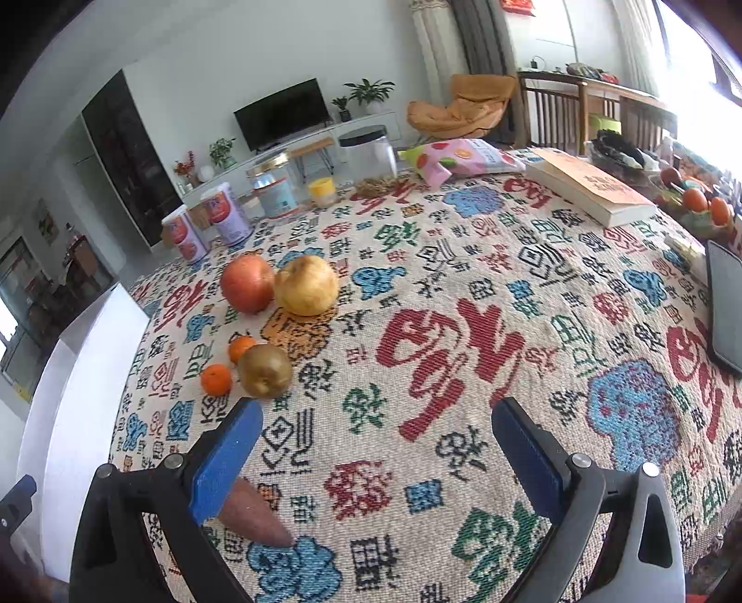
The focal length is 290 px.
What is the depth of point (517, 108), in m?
1.616
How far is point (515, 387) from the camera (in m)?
0.189
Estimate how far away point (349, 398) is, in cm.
22.1
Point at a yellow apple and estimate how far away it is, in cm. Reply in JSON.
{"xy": [305, 285], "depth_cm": 26.4}
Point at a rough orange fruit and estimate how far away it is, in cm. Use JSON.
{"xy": [214, 377], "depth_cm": 24.3}
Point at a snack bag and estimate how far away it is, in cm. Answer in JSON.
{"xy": [436, 162], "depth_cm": 41.0}
